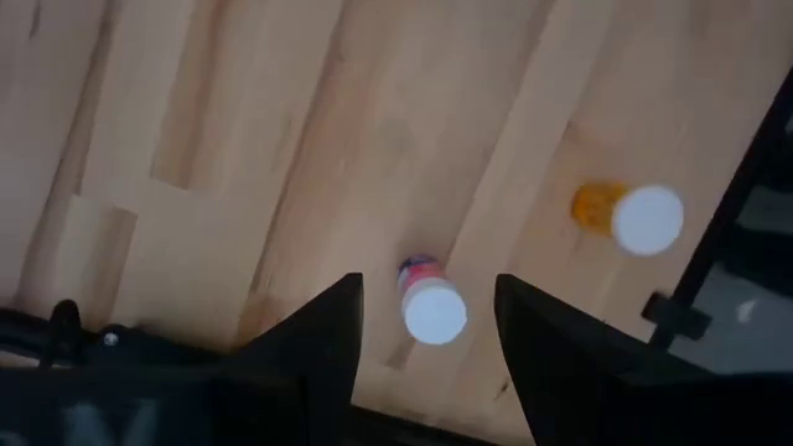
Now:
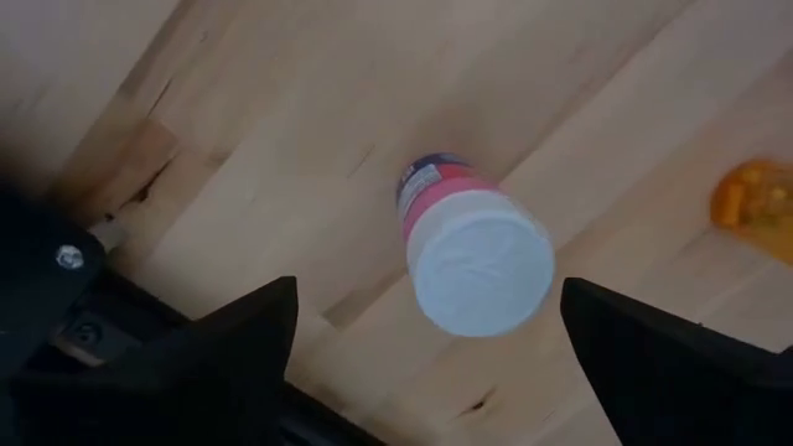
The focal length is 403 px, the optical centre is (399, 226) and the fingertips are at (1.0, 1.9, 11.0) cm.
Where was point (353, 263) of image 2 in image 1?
[391, 328]
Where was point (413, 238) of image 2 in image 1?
[404, 308]
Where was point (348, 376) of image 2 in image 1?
[416, 396]
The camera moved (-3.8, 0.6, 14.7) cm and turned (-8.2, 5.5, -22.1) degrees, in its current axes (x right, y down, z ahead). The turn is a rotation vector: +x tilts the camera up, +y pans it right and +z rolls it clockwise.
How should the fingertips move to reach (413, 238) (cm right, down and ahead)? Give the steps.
Match in image 1: (404, 308)
Lens distortion: small
Without the rotation = (404, 308) rotated by (8.2, -5.5, 22.1) degrees = (346, 240)
Shift in x = 346 - 413 = -67 px
Pixels from centre = 346 - 399 = -53 px
Depth = (focal length · move right - pixels from centre · move ahead) / shift = (403 · (-3.8) - (-53) · 14.7) / (-67) = (-1531.4 - (-779.1)) / (-67) = -752.3 / (-67) = 11.2 cm
Right of the camera = (x - centre x) · depth / focal length = (413 - 399) · 11.2 / 403 = 0.4 cm
Down from the camera = (y - centre y) · depth / focal length = (238 - 226) · 11.2 / 403 = 0.3 cm
Offset = (right, down, depth) - fingertips = (0.4, 0.3, 11.2) - (1.0, 1.9, 11.0) = (-0.6, -1.6, 0.2) cm
Would the fingertips close on that exact spot? maybe
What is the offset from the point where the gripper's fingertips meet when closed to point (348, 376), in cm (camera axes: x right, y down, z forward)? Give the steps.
Match in image 1: (416, 396)
Lens distortion: small
Without the rotation = (416, 396) rotated by (8.2, -5.5, 22.1) degrees = (326, 321)
Shift in y = 321 - 376 = -55 px
Pixels from centre = 321 - 226 = 95 px
Depth = (focal length · move down - pixels from centre · move ahead) / shift = (403 · 0.6 - 95 · 14.7) / (-55) = (241.8 - 1396.5) / (-55) = -1154.7 / (-55) = 21.0 cm
Right of the camera = (x - centre x) · depth / focal length = (348 - 399) · 21.0 / 403 = -2.7 cm
Down from the camera = (y - centre y) · depth / focal length = (376 - 226) · 21.0 / 403 = 7.8 cm
Offset = (right, down, depth) - fingertips = (-2.7, 7.8, 21.0) - (1.0, 1.9, 11.0) = (-3.7, 5.9, 10.0) cm
Would the fingertips close on that exact spot? no
